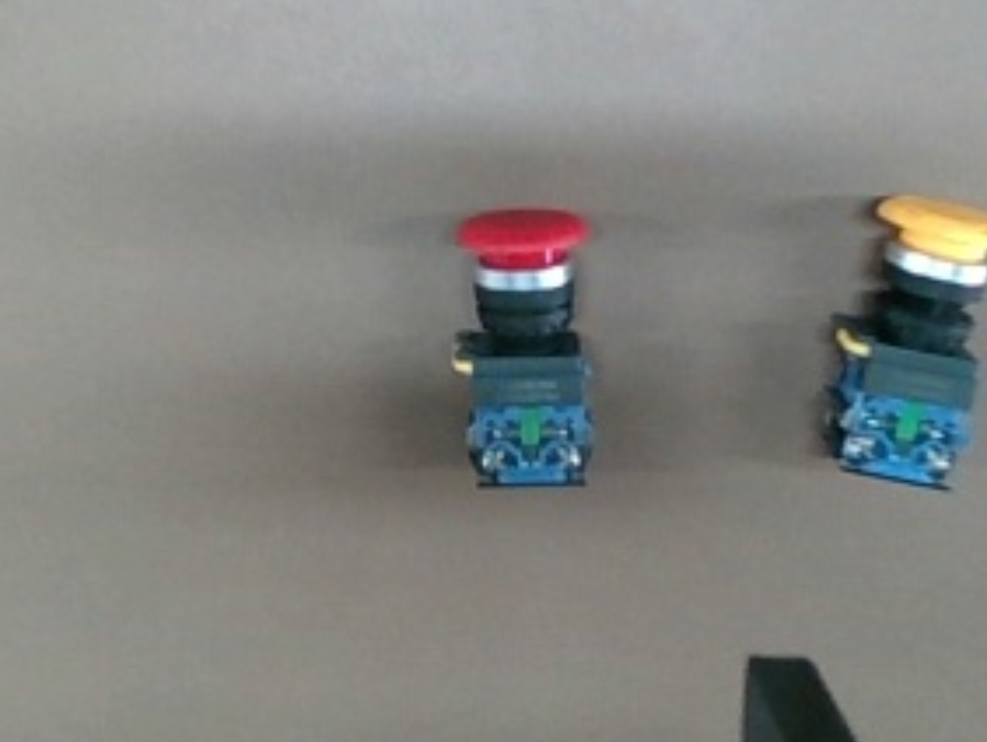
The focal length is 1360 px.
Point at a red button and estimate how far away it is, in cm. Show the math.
Pixel: (498, 236)
Edges: (460, 239), (582, 239)
Apparent size = 582 - 460 = 122 px
Physical size ≈ 3.5 cm
Distance = focal length * physical size / apparent size = 1360 * 3.5 / 122 = 39.0 cm
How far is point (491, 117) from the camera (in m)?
0.411
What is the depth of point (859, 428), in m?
0.391
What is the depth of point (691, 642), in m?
0.428
